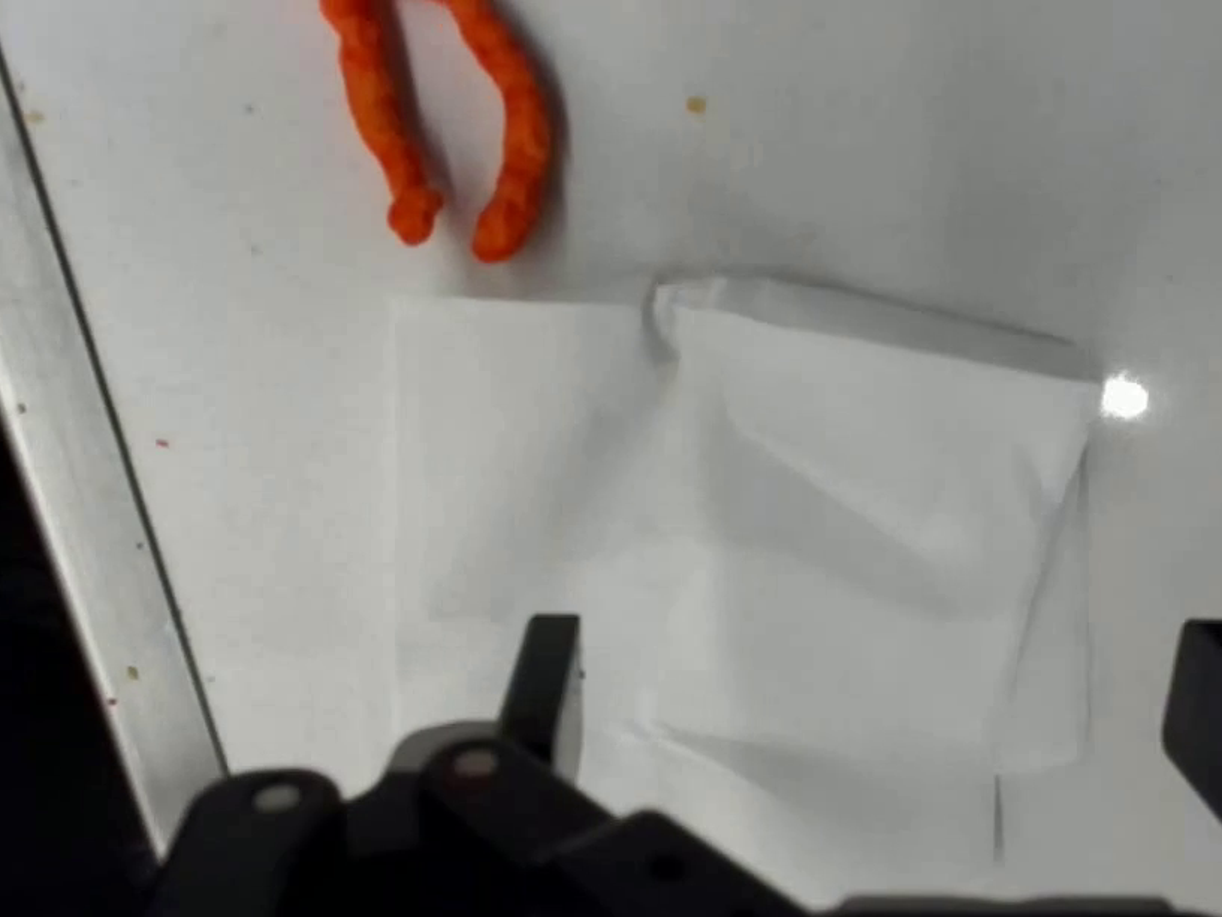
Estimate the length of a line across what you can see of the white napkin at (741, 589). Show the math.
Real span ≈ 13.2 cm
Opposite edges: (399, 580), (1082, 599)
Apparent span = √((1082 − 399)² + (599 − 580)²) = 683 px
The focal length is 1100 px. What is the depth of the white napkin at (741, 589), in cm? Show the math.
Depth = focal length × real span ÷ apparent span = 1100 × 13.2 ÷ 683 = 21.3 cm
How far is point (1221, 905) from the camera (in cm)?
24.4
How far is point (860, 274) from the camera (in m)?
0.19
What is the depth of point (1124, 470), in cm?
20.9
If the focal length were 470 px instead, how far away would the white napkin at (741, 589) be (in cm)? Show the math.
Depth = focal length × real span ÷ apparent span = 470 × 13.2 ÷ 683 = 9.1 cm
